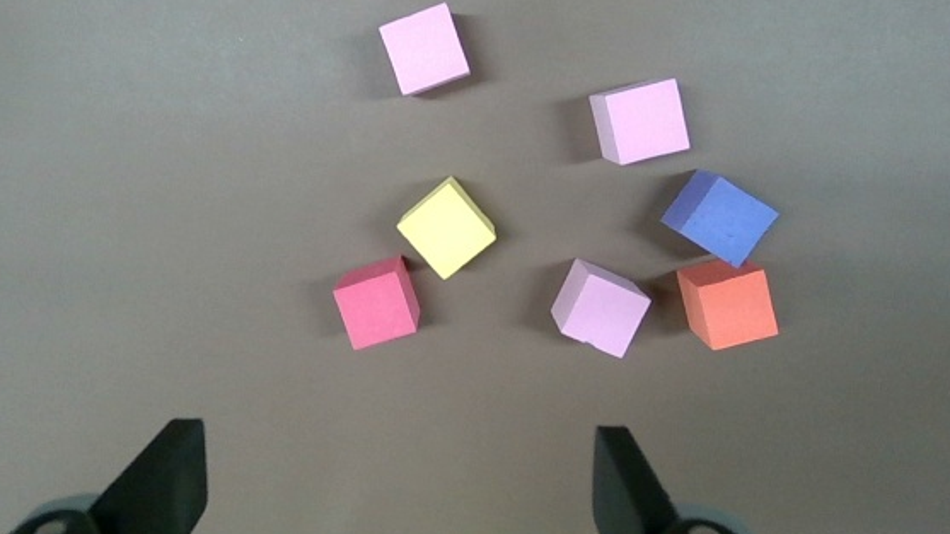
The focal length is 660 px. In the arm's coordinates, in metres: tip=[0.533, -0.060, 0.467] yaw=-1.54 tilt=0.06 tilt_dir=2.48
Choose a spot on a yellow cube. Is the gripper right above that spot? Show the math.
Yellow cube: at (446, 227)
Spot straight below the gripper: (447, 219)
Offset right in the image ≈ -0.001 m
Offset up in the image ≈ -0.008 m
Image right, in the arm's axes = (cos(yaw), sin(yaw)) = (cos(-1.54), sin(-1.54)) = (0.031, -1.000)
Image up, in the arm's axes = (-sin(yaw), cos(yaw)) = (1.000, 0.031)
Move = offset right × image right + offset up × image up = -0.001 × (0.031, -1.000) + (-0.008) × (1.000, 0.031) = (-0.008, 0.001) m
Goal = tip + move = (0.533, -0.060) + (-0.008, 0.001) = (0.525, -0.059) m
Distance to move = √((-0.008)² + 0.001²) = 0.008 m
Lined up (within 0.02 m)? 0.008 < 0.02, so yes
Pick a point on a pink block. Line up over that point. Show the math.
Pink block: at (423, 41)
Spot straight below the gripper: (447, 219)
Offset right in the image ≈ -0.016 m
Offset up in the image ≈ 0.150 m
Image right, in the arm's axes = (cos(yaw), sin(yaw)) = (cos(-1.54), sin(-1.54)) = (0.031, -1.000)
Image up, in the arm's axes = (-sin(yaw), cos(yaw)) = (1.000, 0.031)
Move = offset right × image right + offset up × image up = -0.016 × (0.031, -1.000) + 0.150 × (1.000, 0.031) = (0.150, 0.021) m
Goal = tip + move = (0.533, -0.060) + (0.150, 0.021) = (0.683, -0.039) m
Distance to move = √(0.150² + 0.021²) = 0.151 m
Lined up before moving (within 0.02 m)? 0.151 ≥ 0.02, so no
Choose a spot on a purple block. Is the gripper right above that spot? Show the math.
Purple block: at (601, 306)
Spot straight below the gripper: (447, 219)
Offset right in the image ≈ 0.134 m
Offset up in the image ≈ -0.080 m
Image right, in the arm's axes = (cos(yaw), sin(yaw)) = (cos(-1.54), sin(-1.54)) = (0.031, -1.000)
Image up, in the arm's axes = (-sin(yaw), cos(yaw)) = (1.000, 0.031)
Move = offset right × image right + offset up × image up = 0.134 × (0.031, -1.000) + (-0.080) × (1.000, 0.031) = (-0.076, -0.136) m
Goal = tip + move = (0.533, -0.060) + (-0.076, -0.136) = (0.457, -0.196) m
Distance to move = √((-0.076)² + (-0.136)²) = 0.156 m
Lined up (within 0.02 m)? 0.156 ≥ 0.02, so no
